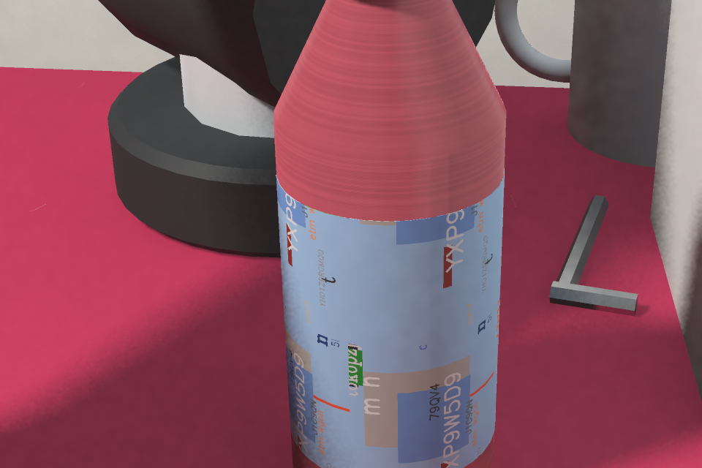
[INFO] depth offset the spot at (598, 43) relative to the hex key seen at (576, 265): 7 centimetres
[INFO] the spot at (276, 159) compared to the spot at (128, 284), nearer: The spot at (276, 159)
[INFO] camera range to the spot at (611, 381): 39 centimetres
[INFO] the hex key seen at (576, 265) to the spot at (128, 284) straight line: 15 centimetres
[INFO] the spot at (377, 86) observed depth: 28 centimetres
